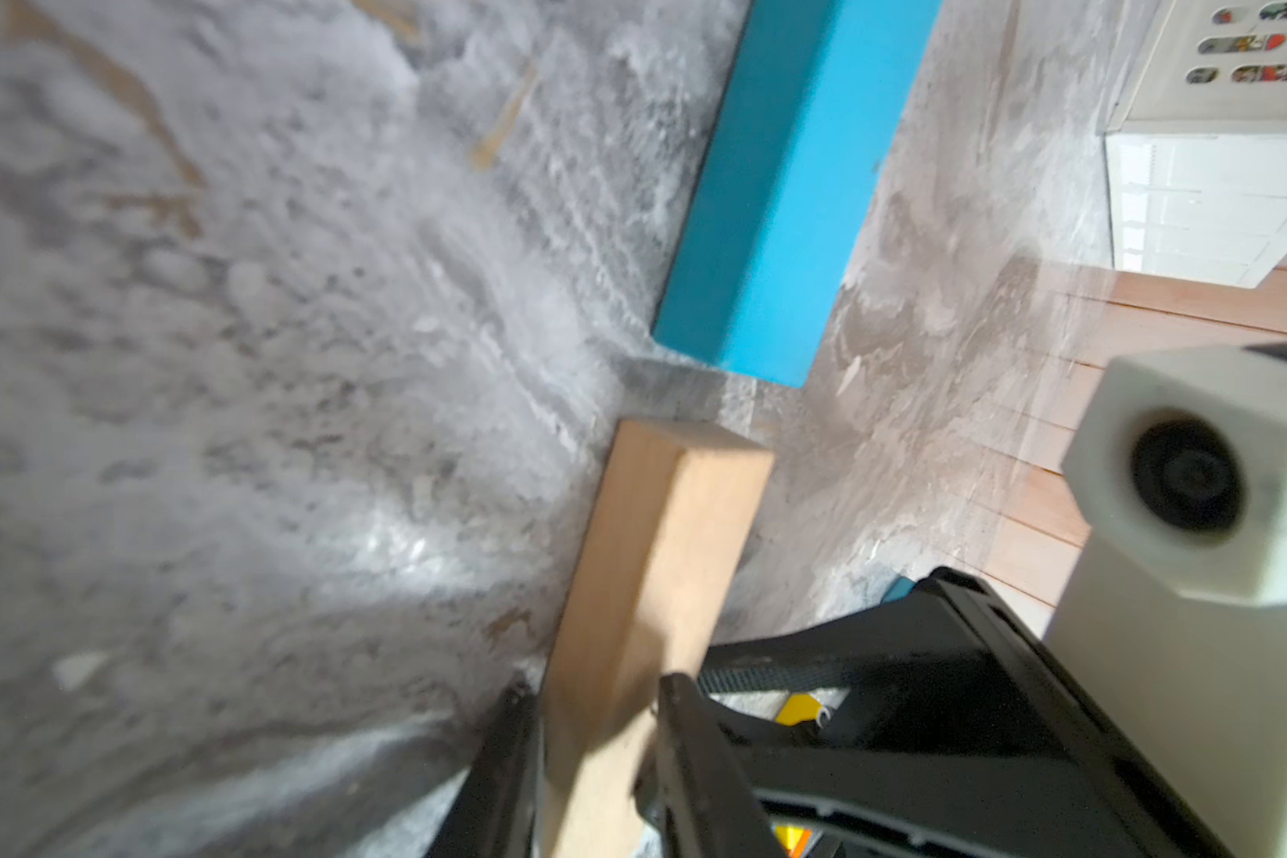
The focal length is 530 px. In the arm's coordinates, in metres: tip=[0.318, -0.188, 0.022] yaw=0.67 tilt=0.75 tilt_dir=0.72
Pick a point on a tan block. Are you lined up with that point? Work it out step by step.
Tan block: at (668, 538)
Going straight down, the gripper lands at: (600, 697)
Gap right in the image: about 0.008 m
Gap up in the image: about 0.033 m
Image right, in the arm's axes = (cos(yaw), sin(yaw)) = (cos(0.67), sin(0.67)) = (0.784, 0.621)
Image up, in the arm's axes = (-sin(yaw), cos(yaw)) = (-0.621, 0.784)
Move = gap right * image right + gap up * image up = 0.008 * (0.784, 0.621) + 0.033 * (-0.621, 0.784) = (-0.014, 0.031) m
Goal = tip + move = (0.318, -0.188) + (-0.014, 0.031) = (0.304, -0.157) m
Distance to move = sqrt((-0.014)^2 + 0.031^2) = 0.034 m
Lined up (within 0.02 m)? 0.034 >= 0.02, so no
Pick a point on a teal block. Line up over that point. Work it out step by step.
Teal block: at (798, 147)
Going straight down, the gripper lands at: (600, 697)
Gap right in the image: about 0.029 m
Gap up in the image: about 0.085 m
Image right, in the arm's axes = (cos(yaw), sin(yaw)) = (cos(0.67), sin(0.67)) = (0.784, 0.621)
Image up, in the arm's axes = (-sin(yaw), cos(yaw)) = (-0.621, 0.784)
Move = gap right * image right + gap up * image up = 0.029 * (0.784, 0.621) + 0.085 * (-0.621, 0.784) = (-0.030, 0.085) m
Goal = tip + move = (0.318, -0.188) + (-0.030, 0.085) = (0.288, -0.103) m
Distance to move = sqrt((-0.030)^2 + 0.085^2) = 0.090 m
Already lined up (within 0.02 m)? 0.090 >= 0.02, so no
